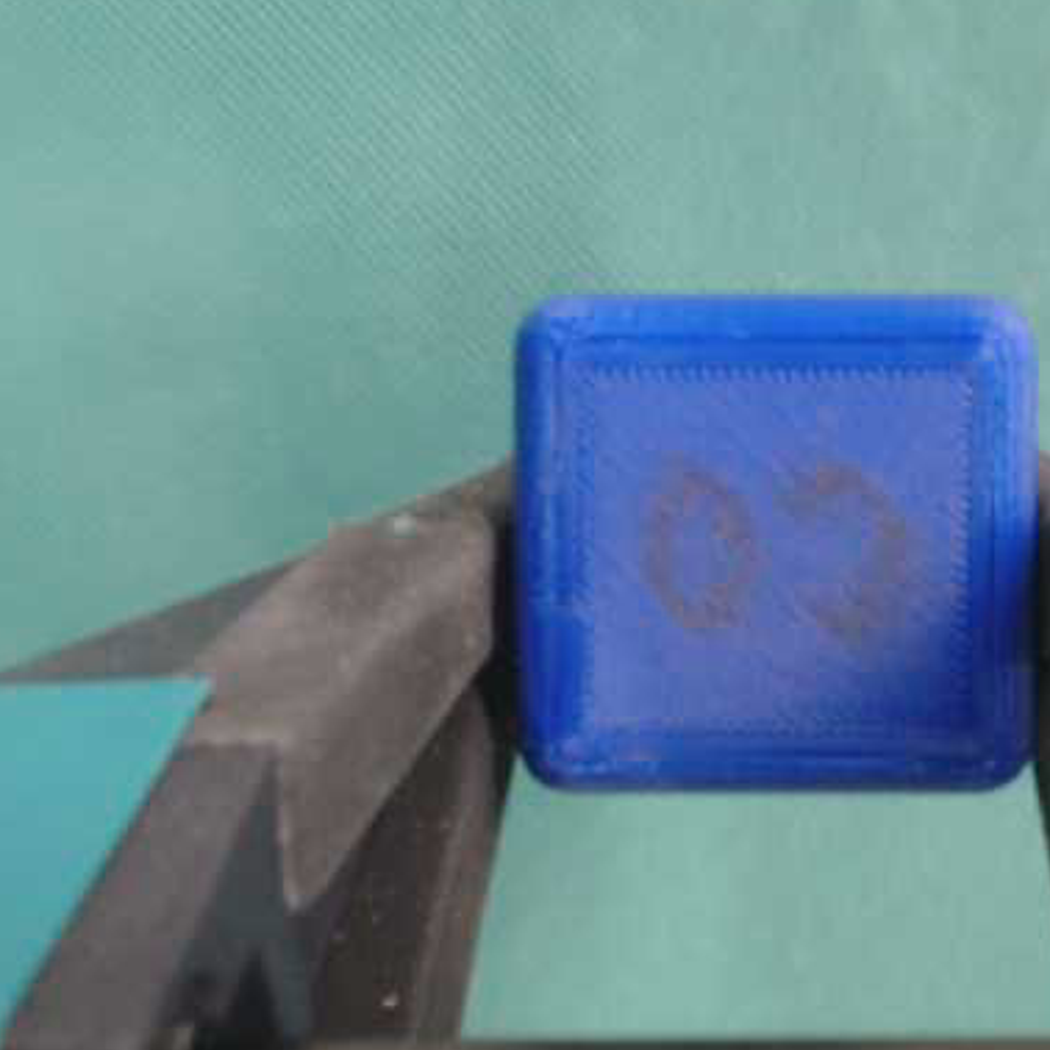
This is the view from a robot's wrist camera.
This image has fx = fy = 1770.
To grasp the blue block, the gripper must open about 4 centimeters.
